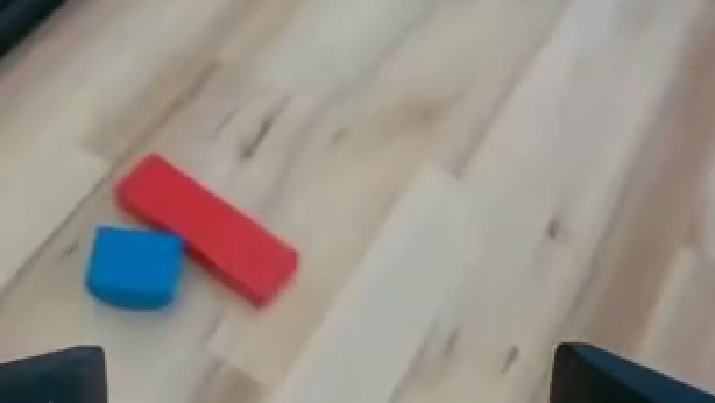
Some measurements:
Prompt: Moving sideways, through which edge could the bar leave the frame only after the longer trip: left or right?
Response: right

Prompt: Would cropping away the right half of this picture keep the bar in view?
Response: yes

